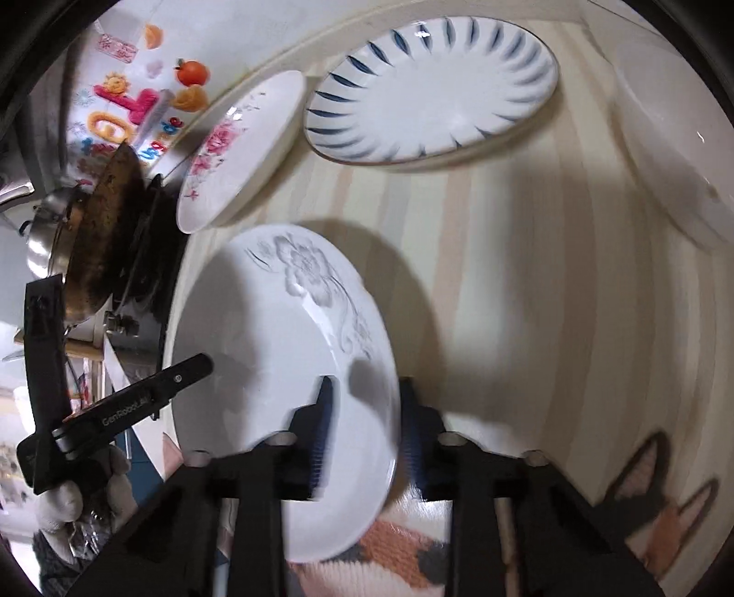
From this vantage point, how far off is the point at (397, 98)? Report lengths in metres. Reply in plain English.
The point at (397, 98) is at a depth of 0.164 metres.
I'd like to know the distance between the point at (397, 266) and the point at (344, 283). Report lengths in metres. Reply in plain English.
The point at (397, 266) and the point at (344, 283) sit about 0.034 metres from each other.
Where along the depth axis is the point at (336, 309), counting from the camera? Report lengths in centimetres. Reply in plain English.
The point at (336, 309) has a depth from the camera of 14.2 centimetres.
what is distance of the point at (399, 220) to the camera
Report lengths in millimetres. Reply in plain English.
The estimated depth of the point at (399, 220) from the camera is 145 millimetres.
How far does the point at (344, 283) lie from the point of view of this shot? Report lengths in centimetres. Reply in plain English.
Relative to the camera, the point at (344, 283) sits at a depth of 12.1 centimetres.
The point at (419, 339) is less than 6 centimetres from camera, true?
No
